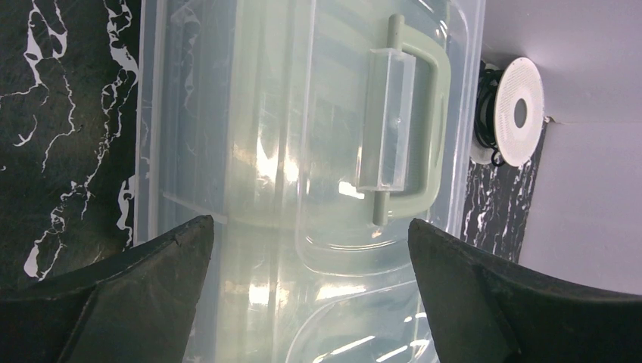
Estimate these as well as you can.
1. left/right distance from the fingertips to the box at [265, 174]
a) left by 2.1 centimeters
b) right by 2.1 centimeters
a) left by 2.1 centimeters
2. Checking: how far is the box at [265, 174] from my camera right now?
a) 15.3 centimeters
b) 8.1 centimeters
a) 15.3 centimeters
3. How far would the fingers have to move in a straight line to touch the pale green handle at [437, 121]?
a) 12.3 centimeters
b) 8.5 centimeters
a) 12.3 centimeters
